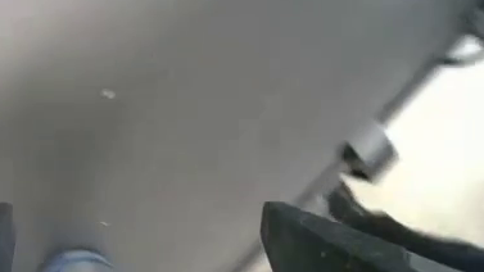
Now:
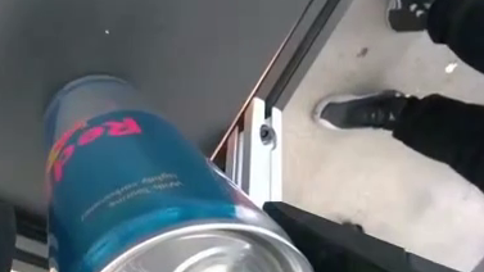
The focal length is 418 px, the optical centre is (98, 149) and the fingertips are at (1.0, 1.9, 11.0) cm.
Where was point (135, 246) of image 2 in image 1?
out of view
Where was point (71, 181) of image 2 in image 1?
out of view
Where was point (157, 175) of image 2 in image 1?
out of view
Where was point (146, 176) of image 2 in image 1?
out of view
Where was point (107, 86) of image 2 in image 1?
[98, 268]
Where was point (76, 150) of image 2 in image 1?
out of view
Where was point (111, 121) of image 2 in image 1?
out of view
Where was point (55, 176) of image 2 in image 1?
out of view
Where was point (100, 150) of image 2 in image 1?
out of view
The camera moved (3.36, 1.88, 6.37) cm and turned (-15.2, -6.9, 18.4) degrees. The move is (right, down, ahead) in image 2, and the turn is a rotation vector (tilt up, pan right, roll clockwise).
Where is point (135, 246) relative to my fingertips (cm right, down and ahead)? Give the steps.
Same point in image 1: out of view, so can't triangulate
Depth by eye ≈ 7.6 cm
Right of the camera = (x − centre x) × depth ÷ focal length = (135 − 98) × 7.6 ÷ 418 = 0.7 cm
Down from the camera = (y − centre y) × depth ÷ focal length = (246 − 149) × 7.6 ÷ 418 = 1.8 cm
Offset = (right, down, depth) − fingertips = (0.7, 1.8, 7.6) − (1.0, 1.9, 11.0) = (-0.3, -0.1, -3.4) cm
Would closing now pinch that exact spot? maybe
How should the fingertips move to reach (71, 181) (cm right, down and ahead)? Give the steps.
Same point in image 1: out of view, so can't triangulate
Depth by eye ≈ 10.3 cm
Right of the camera = (x − centre x) × depth ÷ focal length = (71 − 98) × 10.3 ÷ 418 = -0.7 cm
Down from the camera = (y − centre y) × depth ÷ focal length = (181 − 149) × 10.3 ÷ 418 = 0.8 cm
Offset = (right, down, depth) − fingertips = (-0.7, 0.8, 10.3) − (1.0, 1.9, 11.0) = (-1.7, -1.1, -0.7) cm
Would closing now pinch that exact spot? maybe
